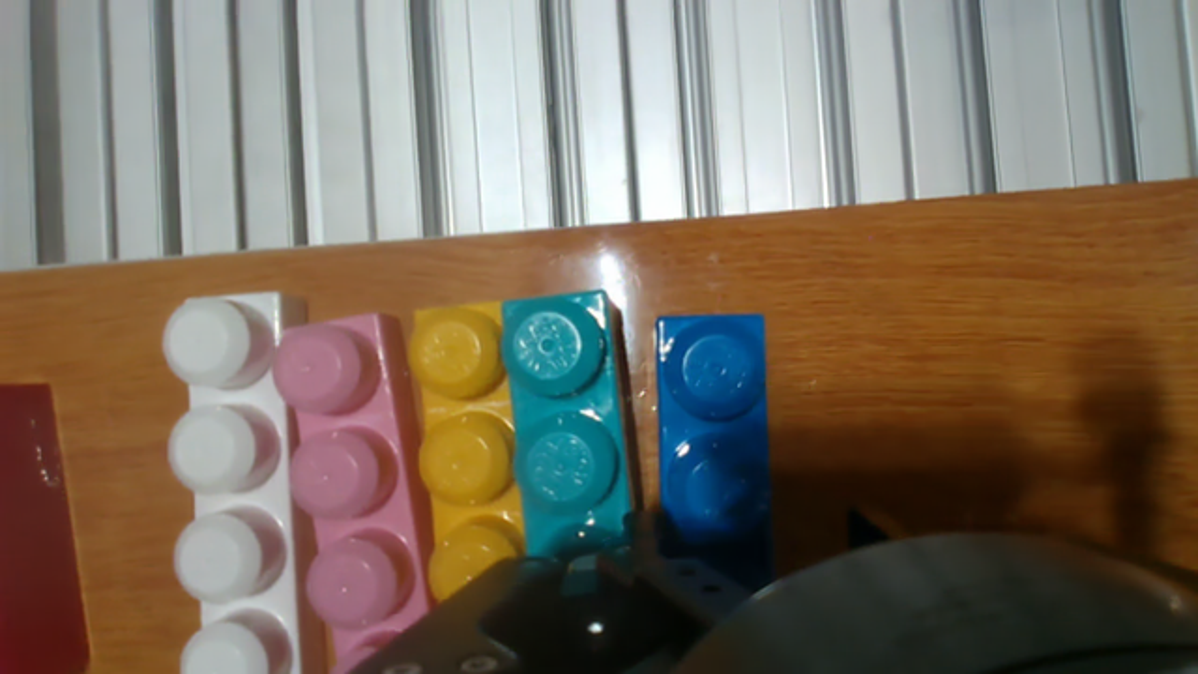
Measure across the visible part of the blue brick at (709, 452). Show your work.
Real size: about 3.0 cm
Edge pixels: (659, 454), (767, 451)
Size in pixels = sqrt((767 - 659)^2 + (454 - 451)^2) = 108 px
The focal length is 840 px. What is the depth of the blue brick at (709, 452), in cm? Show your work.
Distance from the camera = focal length * real size / size in pixels = 840 * 3.0 / 108 = 23.3 cm
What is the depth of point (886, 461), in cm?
27.3
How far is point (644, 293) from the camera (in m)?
0.280
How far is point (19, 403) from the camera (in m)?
0.276
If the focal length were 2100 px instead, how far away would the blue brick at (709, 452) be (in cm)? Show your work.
Distance from the camera = focal length * real size / size in pixels = 2100 * 3.0 / 108 = 58.3 cm
